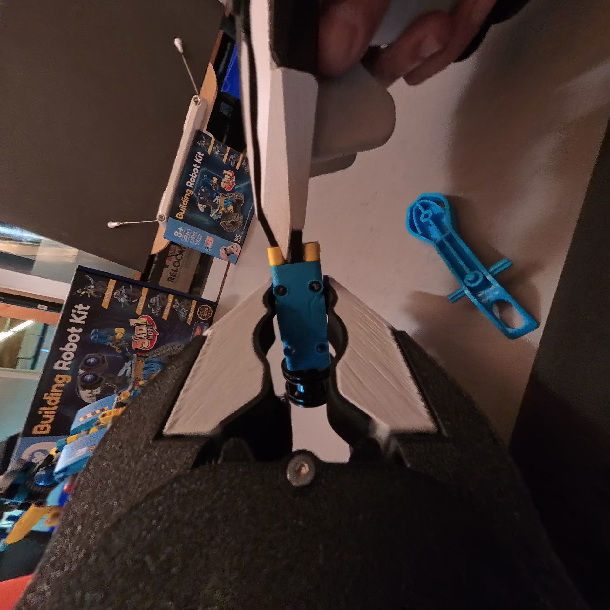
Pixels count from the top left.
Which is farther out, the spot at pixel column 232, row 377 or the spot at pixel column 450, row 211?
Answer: The spot at pixel column 450, row 211
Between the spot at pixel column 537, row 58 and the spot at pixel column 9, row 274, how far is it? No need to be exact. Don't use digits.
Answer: Four hundred twenty-five centimetres
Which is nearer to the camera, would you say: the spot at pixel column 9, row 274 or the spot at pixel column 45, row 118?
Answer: The spot at pixel column 45, row 118
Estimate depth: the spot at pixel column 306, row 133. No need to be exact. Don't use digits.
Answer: Nine centimetres
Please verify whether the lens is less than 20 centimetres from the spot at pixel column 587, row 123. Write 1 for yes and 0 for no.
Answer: 1
